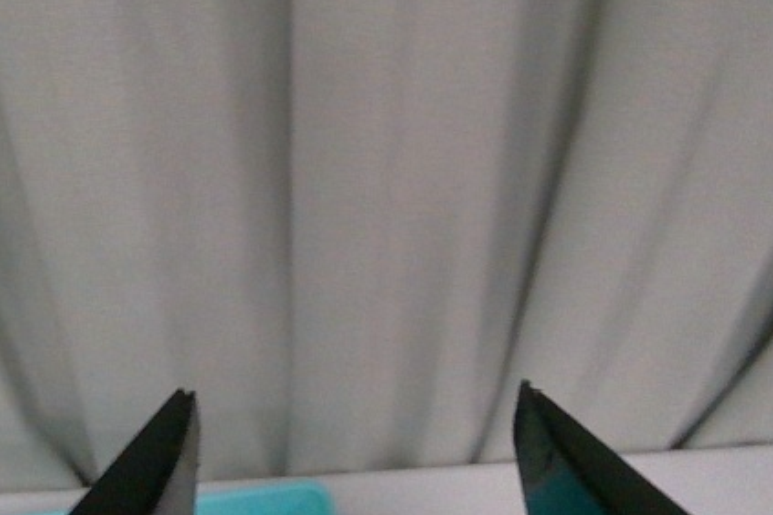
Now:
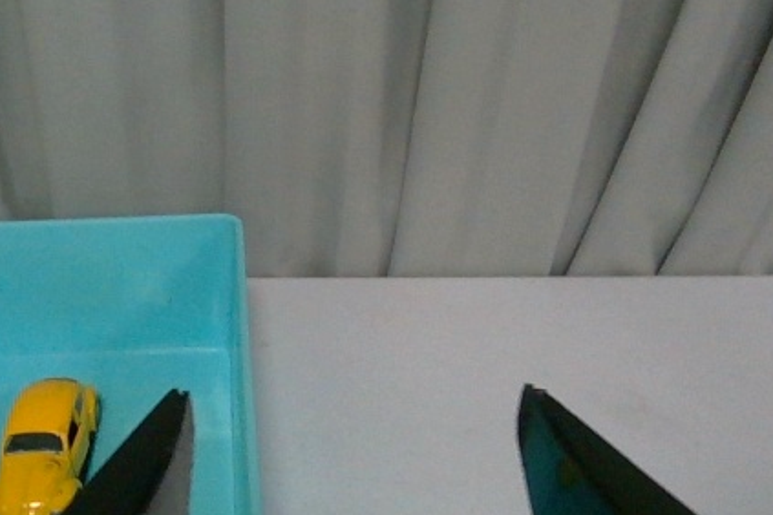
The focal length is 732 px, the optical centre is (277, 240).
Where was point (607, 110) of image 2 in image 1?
[757, 292]
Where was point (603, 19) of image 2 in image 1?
[772, 210]
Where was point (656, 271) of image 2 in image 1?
out of view
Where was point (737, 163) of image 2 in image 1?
out of view
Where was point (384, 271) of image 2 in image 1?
[476, 456]
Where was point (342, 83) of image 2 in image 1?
[441, 297]
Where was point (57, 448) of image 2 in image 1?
out of view
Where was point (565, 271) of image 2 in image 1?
[686, 442]
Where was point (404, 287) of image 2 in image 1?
[503, 480]
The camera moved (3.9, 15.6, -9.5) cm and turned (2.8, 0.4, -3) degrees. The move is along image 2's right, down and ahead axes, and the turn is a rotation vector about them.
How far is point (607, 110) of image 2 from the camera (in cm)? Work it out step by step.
Match in image 1: (757, 292)
Lens distortion: small
Corrected for the turn = (757, 292) rotated by (-2.8, -0.4, 3) degrees = (748, 353)
Parallax in y = 353 - 110 = 243 px
Pixels from centre = 353 - 240 = 113 px
Depth = (focal length · move down - pixels from centre · move ahead) / parallax = (732 · 15.6 - 113 · (-9.5)) / 243 = (11419.2 - (-1073.5)) / 243 = 12492.7 / 243 = 51.4 cm
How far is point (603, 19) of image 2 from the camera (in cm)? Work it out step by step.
Match in image 1: (772, 210)
Lens distortion: small
Corrected for the turn = (772, 210) rotated by (-2.8, -0.4, 3) degrees = (765, 272)
Parallax in y = 272 - 19 = 253 px
Pixels from centre = 272 - 240 = 32 px
Depth = (focal length · move down - pixels from centre · move ahead) / parallax = (732 · 15.6 - 32 · (-9.5)) / 253 = (11419.2 - (-304)) / 253 = 11723.2 / 253 = 46.3 cm
